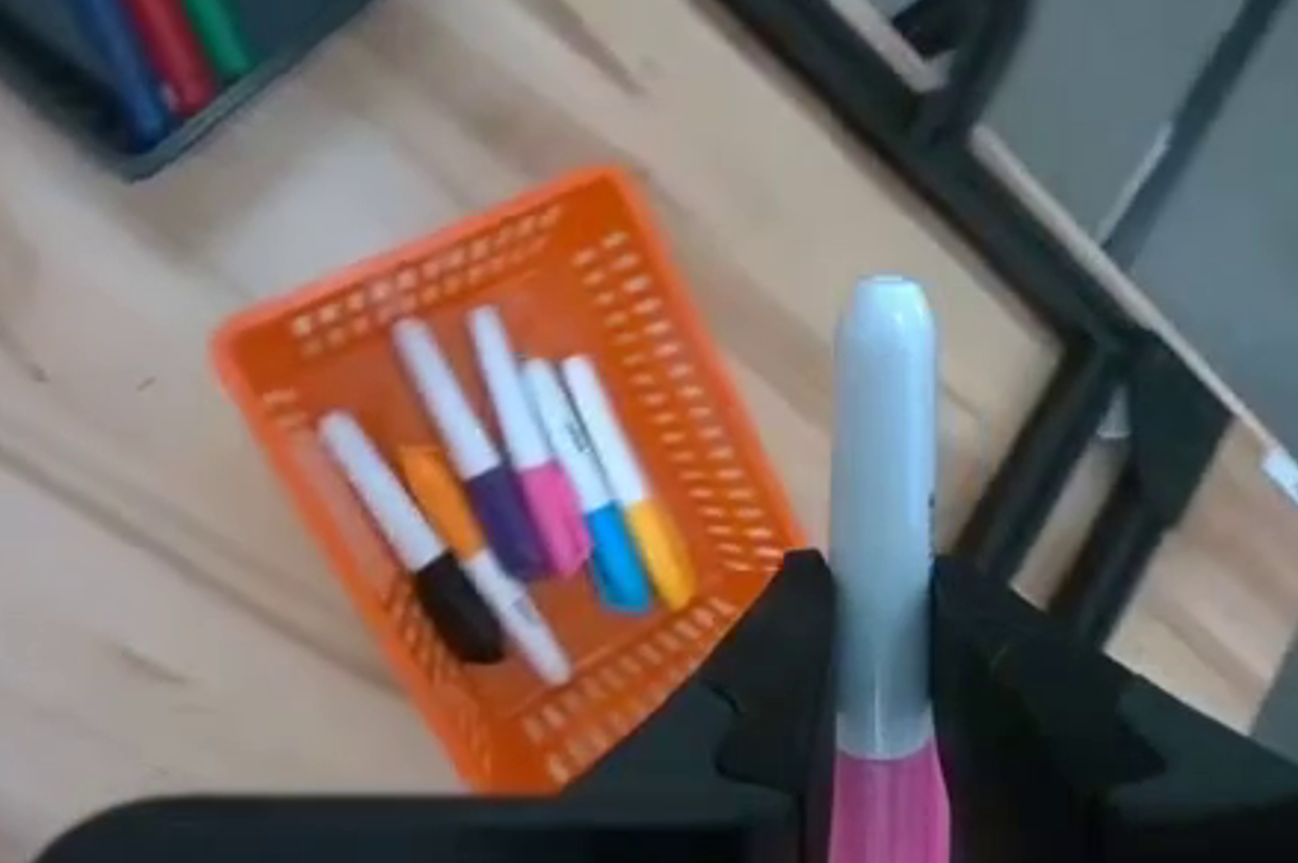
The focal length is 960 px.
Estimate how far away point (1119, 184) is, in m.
1.53
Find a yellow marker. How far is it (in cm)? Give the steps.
Pixel: (654, 533)
Opposite edges: (573, 360), (685, 601)
Size in pixels = √((685 − 573)² + (601 − 360)²) = 266 px
True size ≈ 8.6 cm
Distance = focal length × true size ÷ size in pixels = 960 × 8.6 ÷ 266 = 31.0 cm
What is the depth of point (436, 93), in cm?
29.5
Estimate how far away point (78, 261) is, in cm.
25.6
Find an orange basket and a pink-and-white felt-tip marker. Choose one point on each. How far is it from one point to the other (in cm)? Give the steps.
Orange basket: pixel (563, 258), depth ≈ 30.3 cm
Pink-and-white felt-tip marker: pixel (536, 471), depth ≈ 29.2 cm
Offset in the image plane ≈ 6.7 cm
Depth offset = 30.3 − 29.2 = 1.1 cm
Straight-line distance = √(offset in the image plane² + depth offset²) = √(6.7² + 1.1²) = 6.8 cm
